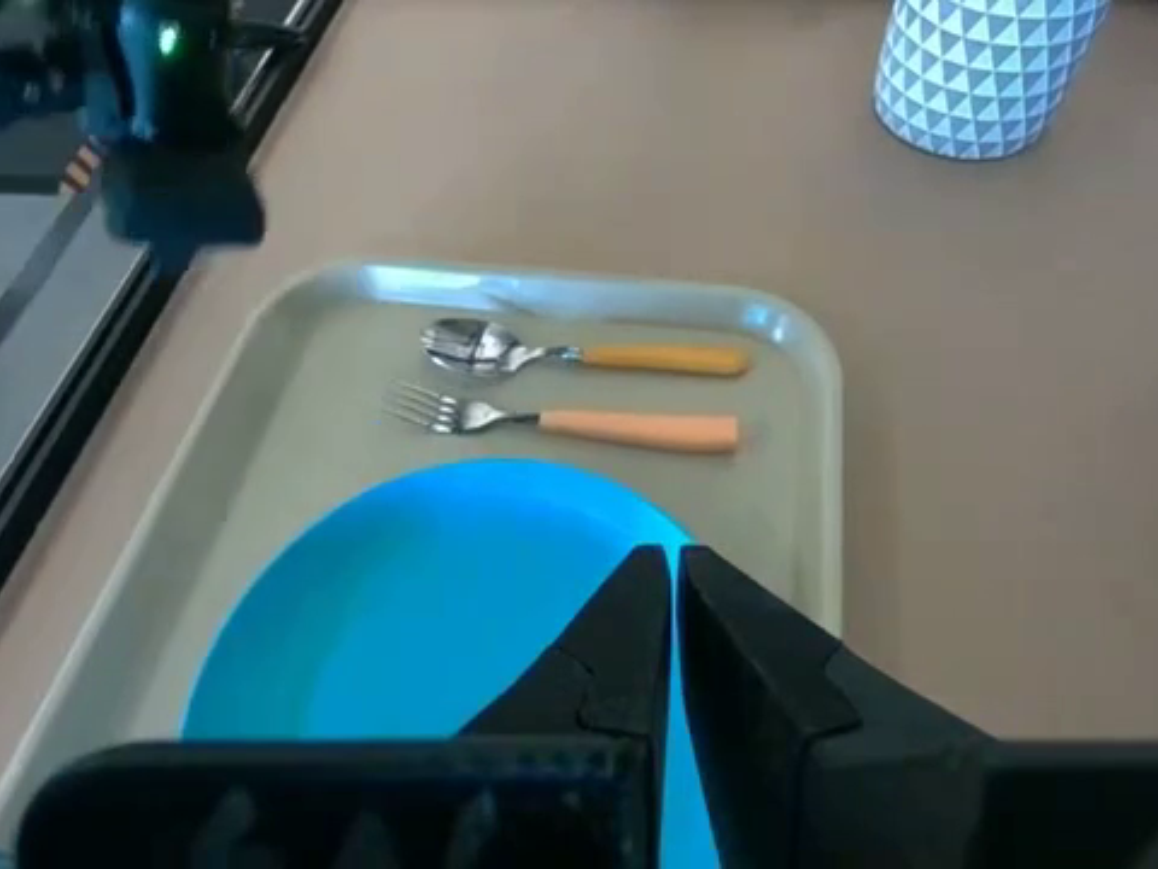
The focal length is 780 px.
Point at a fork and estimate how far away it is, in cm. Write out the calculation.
Location: (445, 413)
Edge pixels: (384, 404), (737, 440)
Apparent size = √((737 − 384)² + (440 − 404)²) = 355 px
Actual size ≈ 20.7 cm
Distance from the camera = focal length × actual size / apparent size = 780 × 20.7 / 355 = 45.5 cm
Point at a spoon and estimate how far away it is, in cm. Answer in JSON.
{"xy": [474, 346], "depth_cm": 48.3}
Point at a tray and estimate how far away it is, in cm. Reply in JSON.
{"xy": [290, 445], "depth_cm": 45.0}
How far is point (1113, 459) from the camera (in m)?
0.425
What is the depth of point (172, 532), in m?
0.405
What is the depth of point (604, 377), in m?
0.468
